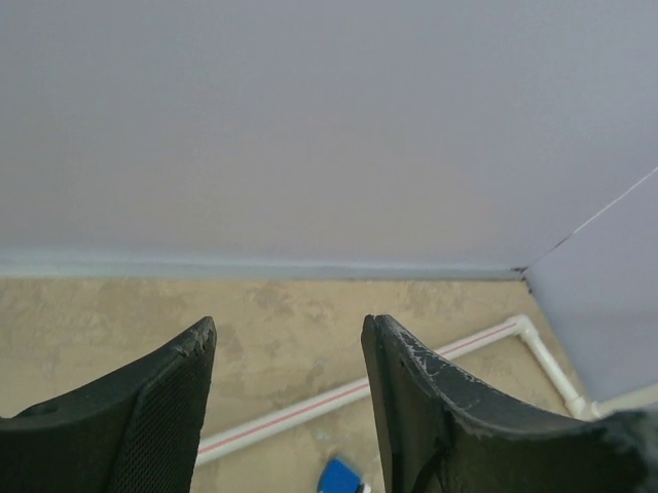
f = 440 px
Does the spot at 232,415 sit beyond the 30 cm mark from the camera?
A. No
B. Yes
B
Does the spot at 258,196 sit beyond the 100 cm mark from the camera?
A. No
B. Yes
A
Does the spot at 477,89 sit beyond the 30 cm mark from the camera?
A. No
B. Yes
B
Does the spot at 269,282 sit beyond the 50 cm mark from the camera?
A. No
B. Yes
B
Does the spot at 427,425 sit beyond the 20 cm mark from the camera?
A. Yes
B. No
B
